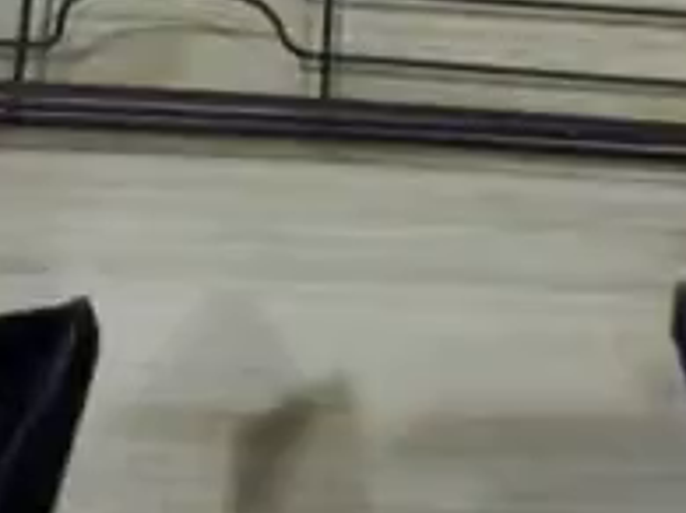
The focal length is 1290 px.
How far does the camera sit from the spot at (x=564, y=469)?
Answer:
17.8 in
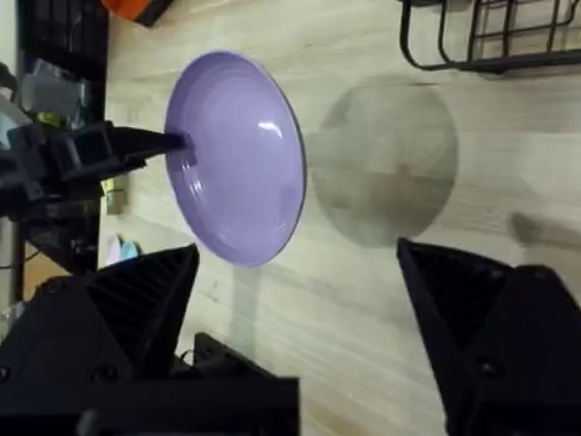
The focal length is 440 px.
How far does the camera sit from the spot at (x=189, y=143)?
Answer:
16.1 in
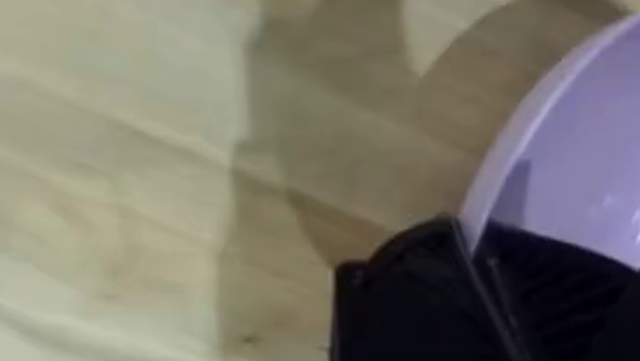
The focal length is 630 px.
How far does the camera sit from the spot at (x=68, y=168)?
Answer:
10.8 in
